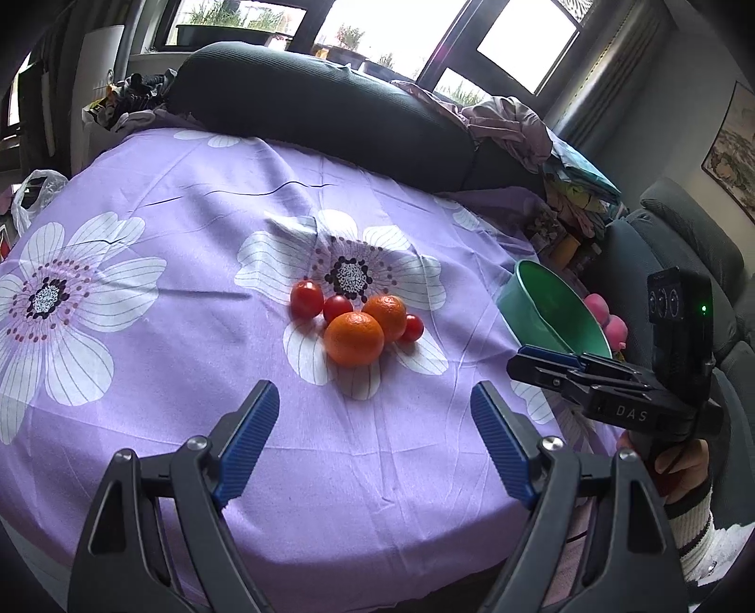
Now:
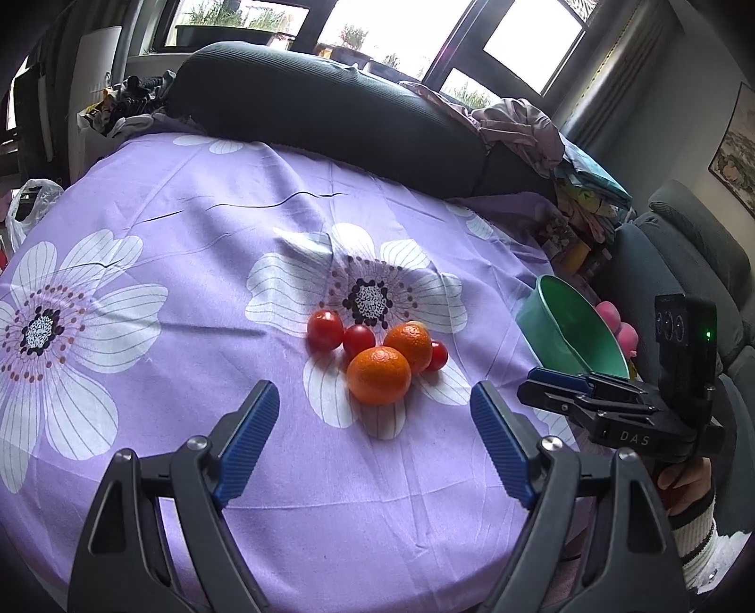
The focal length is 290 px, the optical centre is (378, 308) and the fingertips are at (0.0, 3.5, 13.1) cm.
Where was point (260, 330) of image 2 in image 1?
[246, 294]
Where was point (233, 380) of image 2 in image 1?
[219, 335]
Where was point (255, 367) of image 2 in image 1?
[240, 323]
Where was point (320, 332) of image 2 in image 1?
[301, 300]
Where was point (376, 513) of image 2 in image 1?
[344, 463]
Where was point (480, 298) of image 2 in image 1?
[460, 279]
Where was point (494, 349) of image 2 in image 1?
[471, 326]
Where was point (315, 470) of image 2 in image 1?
[287, 416]
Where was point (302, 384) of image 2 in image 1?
[282, 342]
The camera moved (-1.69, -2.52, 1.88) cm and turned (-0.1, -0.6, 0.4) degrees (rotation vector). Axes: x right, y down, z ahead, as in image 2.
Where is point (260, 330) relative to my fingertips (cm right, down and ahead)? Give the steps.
Match in image 1: (246, 294)
Lens distortion: too large to triangulate
Depth by eye ≈ 18.0 cm
Right of the camera ≈ -7.8 cm
Down from the camera ≈ 1.5 cm
From the fingertips = (right, down, depth) − fingertips = (-7.8, 1.5, 18.0) − (0.0, 3.5, 13.1) = (-7.8, -2.0, 4.9) cm
Between the fingers? no
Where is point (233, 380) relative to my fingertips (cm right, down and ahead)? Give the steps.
Match in image 1: (219, 335)
Lens distortion: too large to triangulate
Depth by eye ≈ 15.6 cm
Right of the camera ≈ -8.7 cm
Down from the camera ≈ 4.4 cm
From the fingertips = (right, down, depth) − fingertips = (-8.7, 4.4, 15.6) − (0.0, 3.5, 13.1) = (-8.7, 0.9, 2.5) cm
Between the fingers? no
